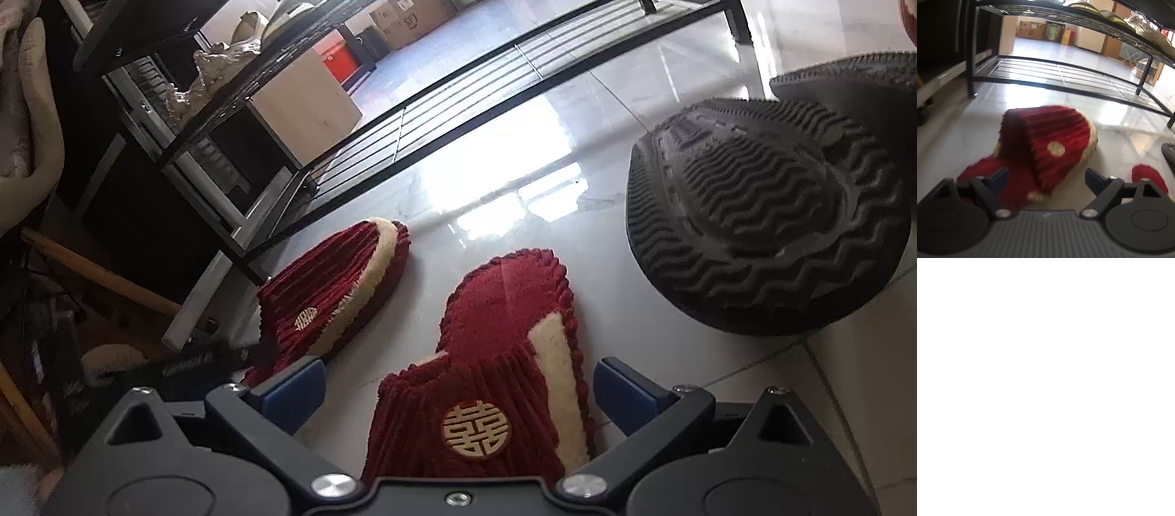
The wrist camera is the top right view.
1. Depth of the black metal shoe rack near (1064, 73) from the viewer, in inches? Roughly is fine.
About 25in from the camera.
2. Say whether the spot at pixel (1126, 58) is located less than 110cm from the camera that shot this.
No.
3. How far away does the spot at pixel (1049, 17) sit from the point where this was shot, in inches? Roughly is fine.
The spot at pixel (1049, 17) sits about 16in away.
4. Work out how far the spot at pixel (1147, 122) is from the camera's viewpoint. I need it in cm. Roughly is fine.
Around 45cm.
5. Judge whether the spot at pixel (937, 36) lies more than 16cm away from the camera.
Yes.
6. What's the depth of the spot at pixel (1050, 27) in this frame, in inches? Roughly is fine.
The camera is 91in from the spot at pixel (1050, 27).
